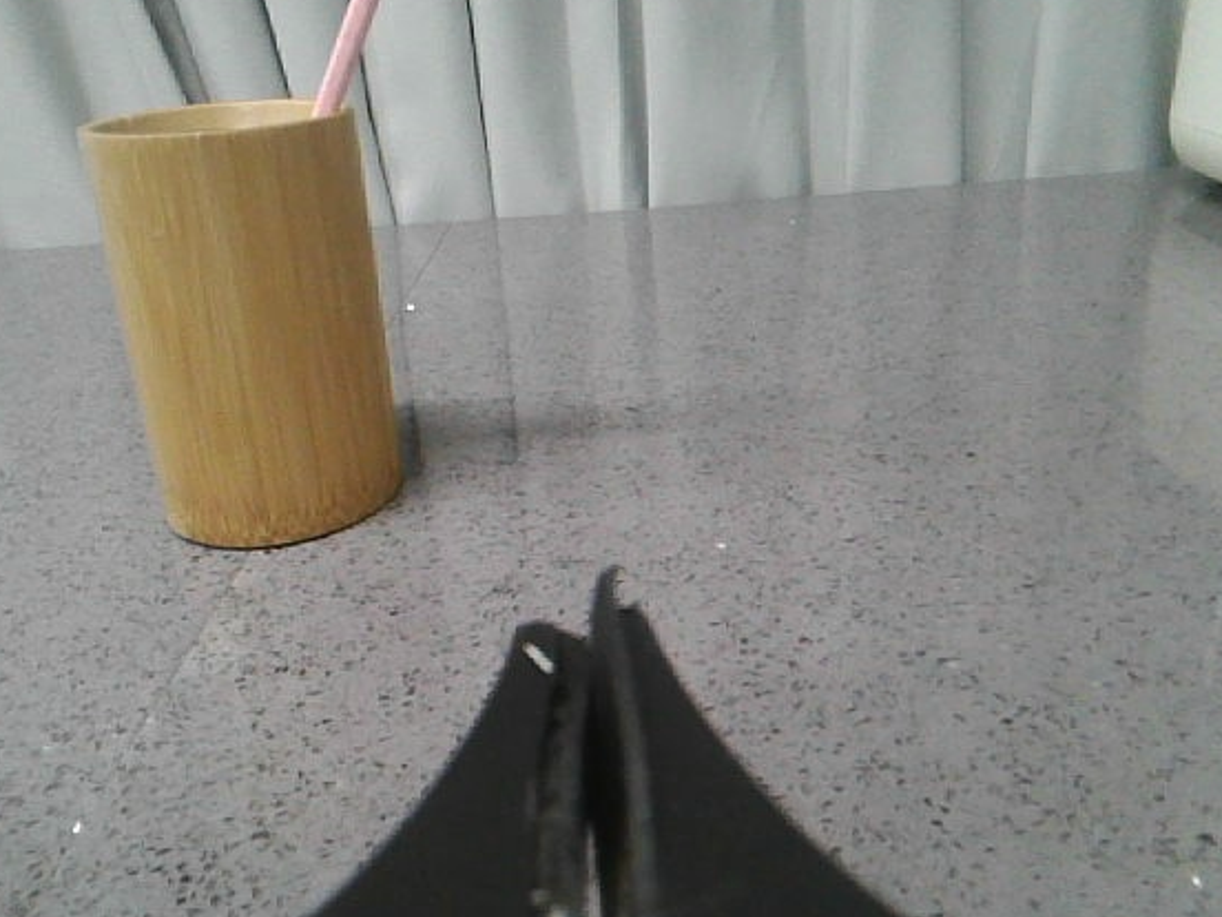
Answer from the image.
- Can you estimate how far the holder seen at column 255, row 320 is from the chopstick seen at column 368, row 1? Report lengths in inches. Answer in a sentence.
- The vector from the chopstick seen at column 368, row 1 to the holder seen at column 255, row 320 has a length of 4 in.
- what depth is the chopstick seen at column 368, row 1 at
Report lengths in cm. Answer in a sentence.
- The distance from the camera to the chopstick seen at column 368, row 1 is 32 cm.
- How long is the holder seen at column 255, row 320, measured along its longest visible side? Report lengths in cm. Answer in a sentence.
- Taking its longest dimension, the holder seen at column 255, row 320 measures about 15 cm.
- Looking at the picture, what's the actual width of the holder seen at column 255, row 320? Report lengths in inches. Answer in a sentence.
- The true width of the holder seen at column 255, row 320 is 3 in.
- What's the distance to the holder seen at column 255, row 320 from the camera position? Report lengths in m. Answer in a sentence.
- Along the camera's viewing axis, the holder seen at column 255, row 320 is 0.32 m out.
